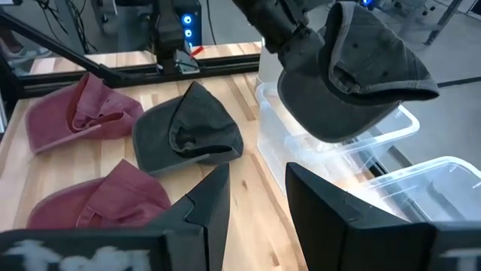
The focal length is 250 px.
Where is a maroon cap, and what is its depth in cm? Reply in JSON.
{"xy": [84, 111], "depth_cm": 51.7}
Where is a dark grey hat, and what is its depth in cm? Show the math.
Pixel: (186, 134)
Opposite edges: (133, 141), (230, 117)
Span in pixels = √((230 − 133)² + (141 − 117)²) = 100 px
True span ≈ 21.2 cm
Distance from the camera = focal length × true span / span in pixels = 250 × 21.2 / 100 = 53.0 cm
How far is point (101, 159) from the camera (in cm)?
48.8
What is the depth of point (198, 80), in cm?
70.5
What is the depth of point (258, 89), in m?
0.448
